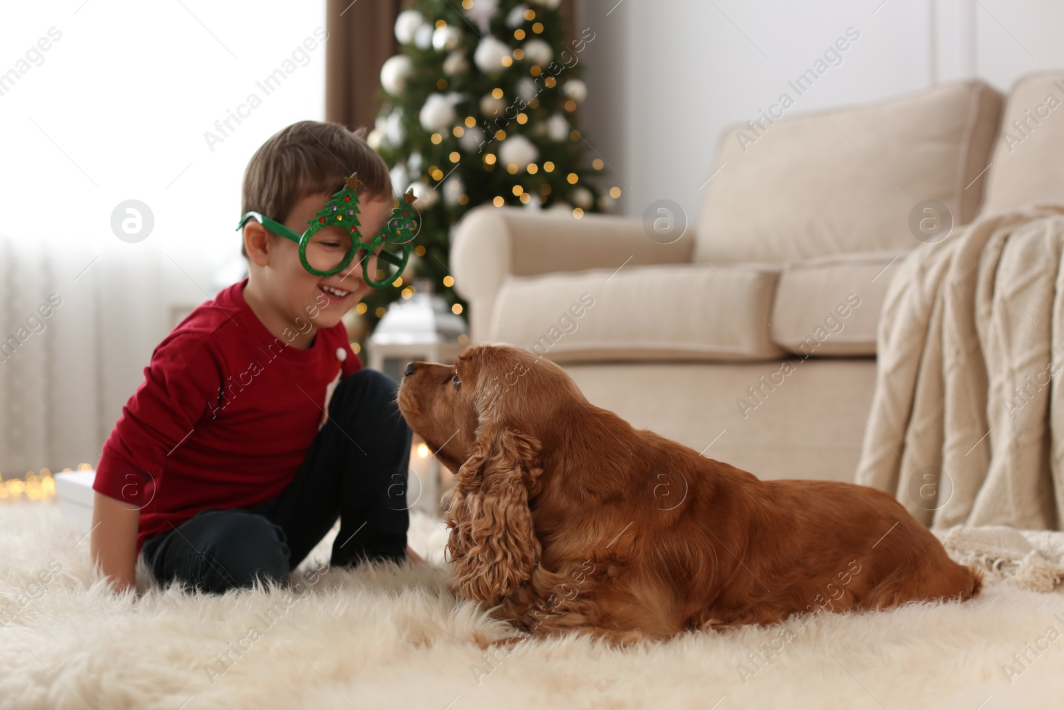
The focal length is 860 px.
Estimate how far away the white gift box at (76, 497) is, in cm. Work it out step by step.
Edge pixels: (82, 470), (82, 531)
Real size ≈ 14.8 cm
Size in pixels = 531 - 470 = 61 px
Distance = focal length * real size / size in pixels = 860 * 14.8 / 61 = 208.7 cm
